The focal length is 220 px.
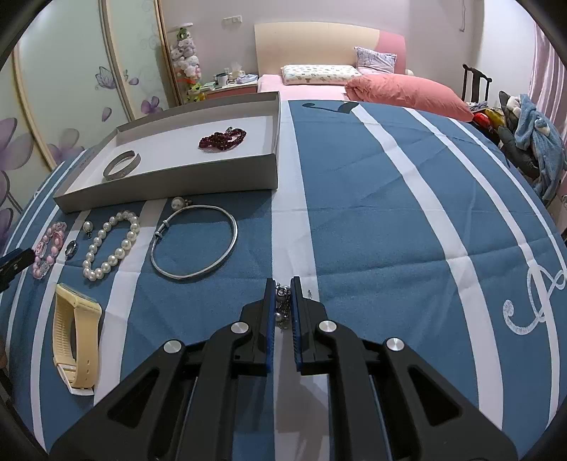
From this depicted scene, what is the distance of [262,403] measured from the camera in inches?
3.42

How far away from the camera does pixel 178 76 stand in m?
1.510

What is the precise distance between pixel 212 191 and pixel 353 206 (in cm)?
12.1

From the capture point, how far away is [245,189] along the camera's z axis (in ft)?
0.607

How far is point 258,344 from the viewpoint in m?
0.072

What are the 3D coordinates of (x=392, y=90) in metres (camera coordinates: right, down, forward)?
(0.546, -0.698, 0.827)

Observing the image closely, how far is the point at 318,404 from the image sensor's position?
8.5 centimetres

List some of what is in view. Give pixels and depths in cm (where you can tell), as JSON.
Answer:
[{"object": "silver chain", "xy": [282, 305]}, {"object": "striped cloth", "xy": [372, 213], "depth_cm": 16.4}]

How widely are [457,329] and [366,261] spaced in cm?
8.3

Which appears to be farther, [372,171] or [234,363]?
[372,171]

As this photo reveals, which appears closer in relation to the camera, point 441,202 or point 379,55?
point 441,202

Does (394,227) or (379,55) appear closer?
(394,227)

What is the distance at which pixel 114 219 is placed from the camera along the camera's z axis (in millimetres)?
172

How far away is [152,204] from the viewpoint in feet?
0.621

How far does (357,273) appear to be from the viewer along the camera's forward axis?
0.133m

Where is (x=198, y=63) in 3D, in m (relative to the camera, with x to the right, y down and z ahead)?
(-0.823, -1.631, 1.559)

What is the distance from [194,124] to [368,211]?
0.302m

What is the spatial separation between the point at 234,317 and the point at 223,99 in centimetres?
32.4
